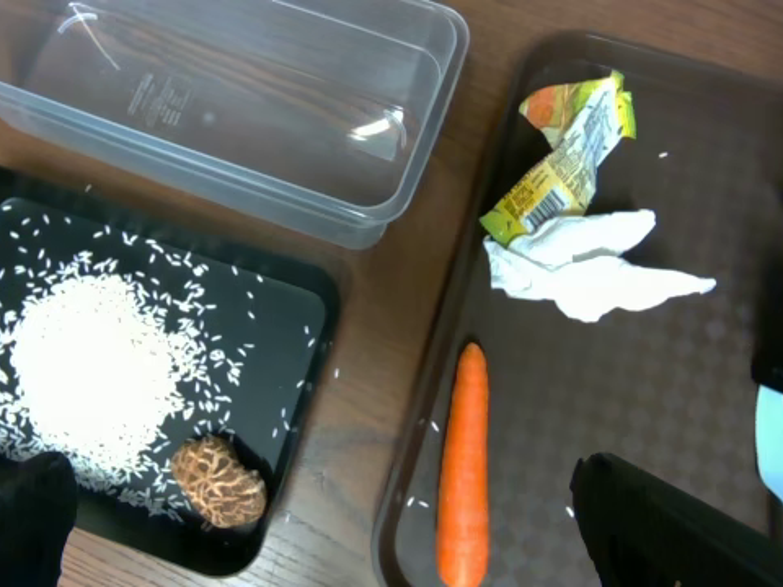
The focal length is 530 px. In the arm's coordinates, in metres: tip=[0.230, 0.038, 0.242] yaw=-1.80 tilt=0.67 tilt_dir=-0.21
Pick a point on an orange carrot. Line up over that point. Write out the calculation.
Orange carrot: at (464, 465)
Going straight down, the gripper lands at: (331, 428)
Gap right in the image ≈ 0.080 m
Gap up in the image ≈ -0.020 m
Image right, in the arm's axes = (cos(yaw), sin(yaw)) = (cos(-1.80), sin(-1.80)) = (-0.227, -0.974)
Image up, in the arm's axes = (-sin(yaw), cos(yaw)) = (0.974, -0.227)
Move = gap right × image right + gap up × image up = 0.080 × (-0.227, -0.974) + (-0.020) × (0.974, -0.227) = (-0.038, -0.073) m
New position = tip + move = (0.230, 0.038) + (-0.038, -0.073) = (0.192, -0.035) m
Length of the move = √((-0.038)² + (-0.073)²) = 0.082 m
Already lined up (within 0.02 m)? 0.082 ≥ 0.02, so no
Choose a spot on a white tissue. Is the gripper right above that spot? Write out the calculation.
White tissue: at (561, 266)
Going straight down, the gripper lands at: (331, 428)
Gap right in the image ≈ 0.142 m
Gap up in the image ≈ 0.100 m
Image right, in the arm's axes = (cos(yaw), sin(yaw)) = (cos(-1.80), sin(-1.80)) = (-0.227, -0.974)
Image up, in the arm's axes = (-sin(yaw), cos(yaw)) = (0.974, -0.227)
Move = gap right × image right + gap up × image up = 0.142 × (-0.227, -0.974) + 0.100 × (0.974, -0.227) = (0.065, -0.161) m
New position = tip + move = (0.230, 0.038) + (0.065, -0.161) = (0.295, -0.123) m
Length of the move = √(0.065² + (-0.161)²) = 0.174 m
Lined up (within 0.02 m)? 0.174 ≥ 0.02, so no
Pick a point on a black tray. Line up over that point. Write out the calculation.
Black tray: at (630, 385)
Going straight down, the gripper lands at: (331, 428)
Gap right in the image ≈ 0.194 m
Gap up in the image ≈ 0.029 m
Image right, in the arm's axes = (cos(yaw), sin(yaw)) = (cos(-1.80), sin(-1.80)) = (-0.227, -0.974)
Image up, in the arm's axes = (-sin(yaw), cos(yaw)) = (0.974, -0.227)
Move = gap right × image right + gap up × image up = 0.194 × (-0.227, -0.974) + 0.029 × (0.974, -0.227) = (-0.016, -0.196) m
New position = tip + move = (0.230, 0.038) + (-0.016, -0.196) = (0.214, -0.158) m
Length of the move = √((-0.016)² + (-0.196)²) = 0.197 m
Already lined up (within 0.02 m)? 0.197 ≥ 0.02, so no
